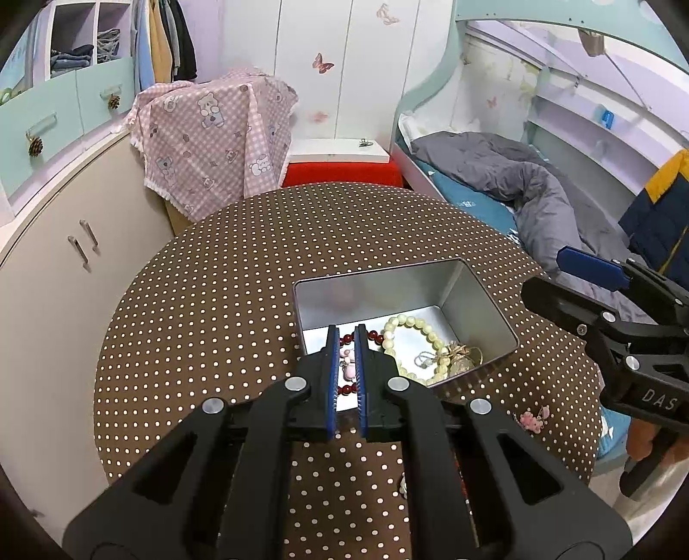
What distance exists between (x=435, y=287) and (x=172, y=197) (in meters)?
1.041

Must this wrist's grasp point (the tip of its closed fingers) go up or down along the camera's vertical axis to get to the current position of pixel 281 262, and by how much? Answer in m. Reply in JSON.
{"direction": "up", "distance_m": 0.041}

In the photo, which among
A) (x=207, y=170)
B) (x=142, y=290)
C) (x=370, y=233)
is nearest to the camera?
(x=142, y=290)

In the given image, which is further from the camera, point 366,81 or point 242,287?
point 366,81

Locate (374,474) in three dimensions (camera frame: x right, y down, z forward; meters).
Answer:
(0.020, 0.145, 0.144)

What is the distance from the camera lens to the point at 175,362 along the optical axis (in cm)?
18.5

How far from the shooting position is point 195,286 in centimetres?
24.9

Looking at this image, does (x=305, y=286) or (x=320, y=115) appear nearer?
(x=305, y=286)

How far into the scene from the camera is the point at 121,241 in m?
0.634

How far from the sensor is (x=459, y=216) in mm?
390

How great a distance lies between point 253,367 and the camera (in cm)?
19.6

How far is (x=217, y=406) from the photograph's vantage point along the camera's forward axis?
0.064m

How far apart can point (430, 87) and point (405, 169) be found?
0.612 metres

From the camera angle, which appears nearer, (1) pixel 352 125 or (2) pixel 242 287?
(2) pixel 242 287

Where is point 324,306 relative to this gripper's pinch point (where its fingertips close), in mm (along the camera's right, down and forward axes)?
(-17, -5, 74)

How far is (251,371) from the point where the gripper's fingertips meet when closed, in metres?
0.110

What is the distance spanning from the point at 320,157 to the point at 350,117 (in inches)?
15.74

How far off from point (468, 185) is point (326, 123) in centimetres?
92.1

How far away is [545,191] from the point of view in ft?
2.605

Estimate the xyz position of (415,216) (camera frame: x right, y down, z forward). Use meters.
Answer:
(0.100, -0.074, 0.371)

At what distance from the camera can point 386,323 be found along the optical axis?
0.739 ft

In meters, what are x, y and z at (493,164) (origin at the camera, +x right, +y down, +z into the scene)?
(0.726, -0.509, 1.102)

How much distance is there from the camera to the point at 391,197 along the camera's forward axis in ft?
1.294

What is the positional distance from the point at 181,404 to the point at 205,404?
148 millimetres

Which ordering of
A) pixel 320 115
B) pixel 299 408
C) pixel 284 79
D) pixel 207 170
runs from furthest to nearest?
pixel 320 115 > pixel 284 79 > pixel 207 170 > pixel 299 408

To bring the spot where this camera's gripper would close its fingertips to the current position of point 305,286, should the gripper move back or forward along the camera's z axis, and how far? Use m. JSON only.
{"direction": "forward", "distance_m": 0.051}

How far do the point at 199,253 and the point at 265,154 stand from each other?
65.9 centimetres
